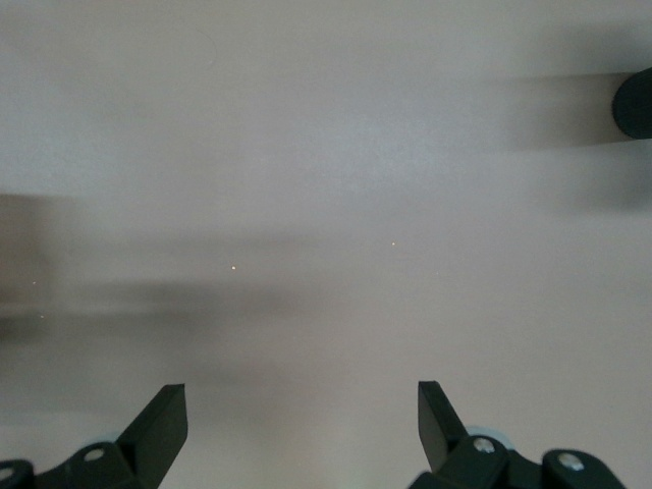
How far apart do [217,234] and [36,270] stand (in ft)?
0.96

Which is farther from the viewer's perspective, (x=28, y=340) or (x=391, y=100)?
(x=28, y=340)

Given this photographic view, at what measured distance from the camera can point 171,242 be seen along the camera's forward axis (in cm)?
59.9

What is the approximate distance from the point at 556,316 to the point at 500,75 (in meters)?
0.38

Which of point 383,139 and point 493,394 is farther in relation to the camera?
point 493,394

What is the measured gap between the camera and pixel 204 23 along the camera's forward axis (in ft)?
1.80

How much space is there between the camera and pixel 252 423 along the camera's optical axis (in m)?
0.65

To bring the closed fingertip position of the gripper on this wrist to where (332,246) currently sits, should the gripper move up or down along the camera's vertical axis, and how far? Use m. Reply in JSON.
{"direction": "up", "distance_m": 0.060}

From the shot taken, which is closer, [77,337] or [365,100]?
[365,100]

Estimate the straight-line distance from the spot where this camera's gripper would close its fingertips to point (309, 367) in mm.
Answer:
486

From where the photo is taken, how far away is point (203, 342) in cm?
62.5

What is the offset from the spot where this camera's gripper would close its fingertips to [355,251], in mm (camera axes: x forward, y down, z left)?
(436, -52, -51)

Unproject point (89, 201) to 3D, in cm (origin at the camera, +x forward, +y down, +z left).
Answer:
(58.9, -6.8, 36.0)

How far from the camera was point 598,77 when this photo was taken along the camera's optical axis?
55.8 cm

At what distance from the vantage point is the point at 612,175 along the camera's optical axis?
0.58 metres

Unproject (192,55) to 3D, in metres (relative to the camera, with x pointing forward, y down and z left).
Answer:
(0.555, -0.271, 0.194)

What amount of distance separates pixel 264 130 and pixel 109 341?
414mm

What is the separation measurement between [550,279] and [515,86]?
0.967 ft

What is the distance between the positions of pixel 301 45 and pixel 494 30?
0.27 m

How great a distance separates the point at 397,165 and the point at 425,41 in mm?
176

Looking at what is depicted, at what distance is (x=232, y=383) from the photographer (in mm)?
636

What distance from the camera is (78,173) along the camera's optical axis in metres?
0.58

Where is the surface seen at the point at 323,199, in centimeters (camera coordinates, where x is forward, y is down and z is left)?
(58.8, -7.0, 0.8)

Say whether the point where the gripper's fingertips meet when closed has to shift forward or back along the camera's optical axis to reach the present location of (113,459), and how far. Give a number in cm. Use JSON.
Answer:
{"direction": "back", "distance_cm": 6.0}

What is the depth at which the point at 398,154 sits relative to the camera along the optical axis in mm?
577
